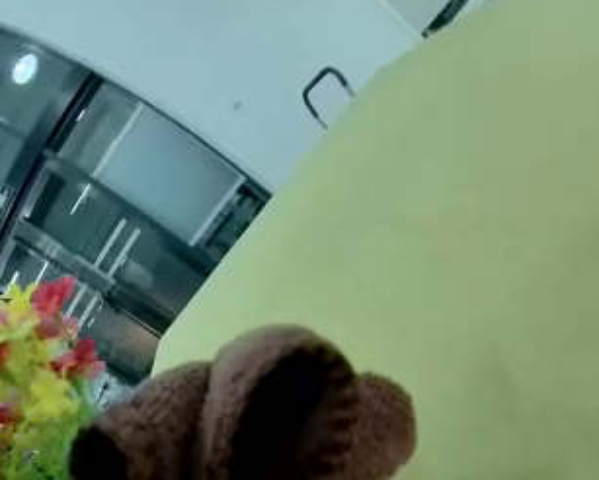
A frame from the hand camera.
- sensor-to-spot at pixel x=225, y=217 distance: 2.99 m
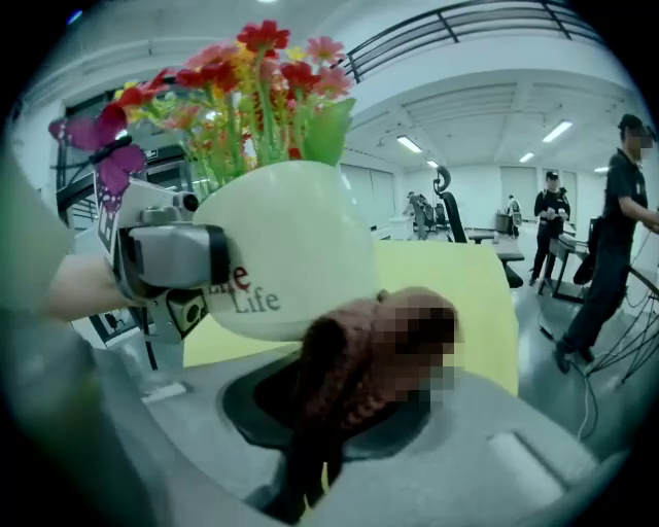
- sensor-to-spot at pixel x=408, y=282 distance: 0.41 m
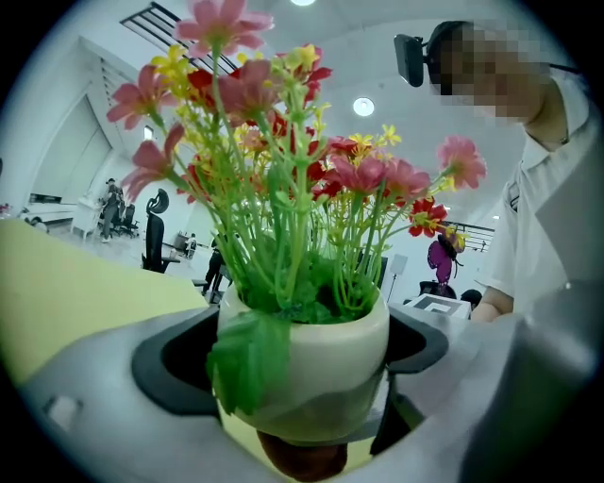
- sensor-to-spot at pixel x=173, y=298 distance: 0.42 m
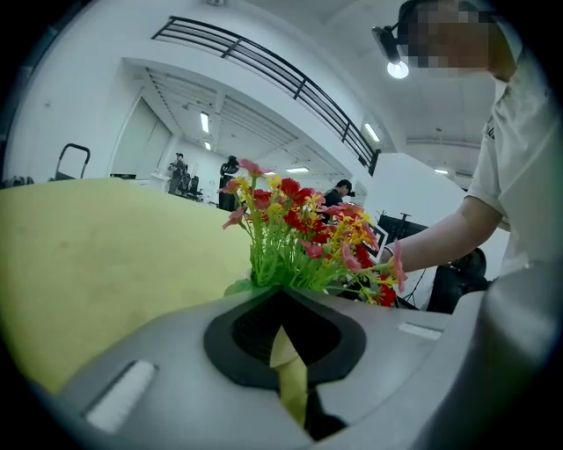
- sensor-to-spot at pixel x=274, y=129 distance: 2.78 m
